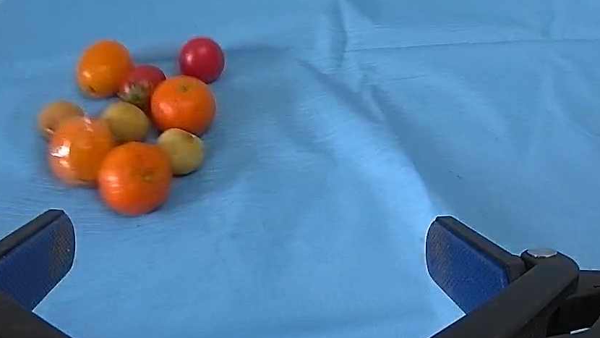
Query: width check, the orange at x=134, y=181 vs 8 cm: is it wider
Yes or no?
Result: no
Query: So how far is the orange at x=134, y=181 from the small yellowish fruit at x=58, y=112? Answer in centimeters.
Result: approximately 8.1 cm
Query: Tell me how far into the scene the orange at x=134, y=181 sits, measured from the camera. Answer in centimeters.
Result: approximately 26.2 cm
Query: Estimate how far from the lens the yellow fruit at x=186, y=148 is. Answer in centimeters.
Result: approximately 28.8 cm
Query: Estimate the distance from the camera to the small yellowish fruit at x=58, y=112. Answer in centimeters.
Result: approximately 30.9 cm
